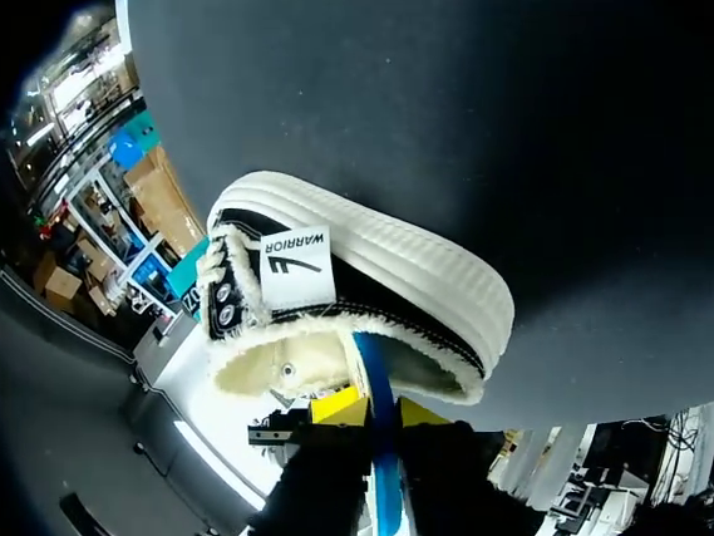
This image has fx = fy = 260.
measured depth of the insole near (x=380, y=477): 7.3 centimetres
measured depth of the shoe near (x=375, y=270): 11.2 centimetres
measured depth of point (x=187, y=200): 48.7 centimetres
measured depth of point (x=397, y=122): 9.0 centimetres
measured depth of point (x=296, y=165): 15.2 centimetres
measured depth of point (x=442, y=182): 9.7 centimetres
